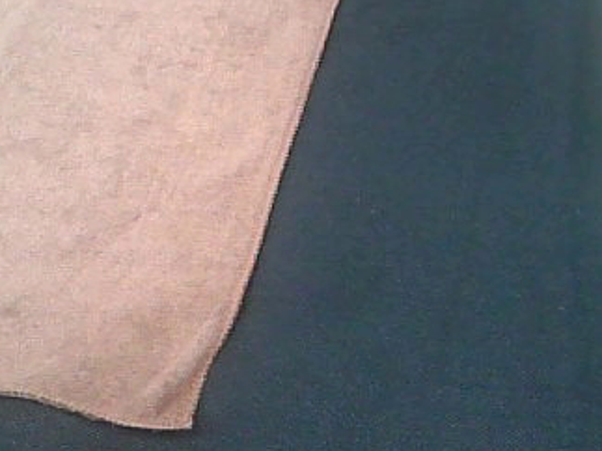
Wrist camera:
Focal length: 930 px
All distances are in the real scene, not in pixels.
Checking: how far is the spot at pixel (312, 230) from the spot at pixel (358, 54)? Tell me briefly.
I'd say 13.7 cm.
Checking: how far is the spot at pixel (6, 429) from the spot at pixel (220, 239)? Tell me briefly.
I'd say 12.9 cm.
Checking: how far is the spot at pixel (381, 442) from the spot at pixel (342, 271)? Tell me briefly.
I'd say 9.3 cm.
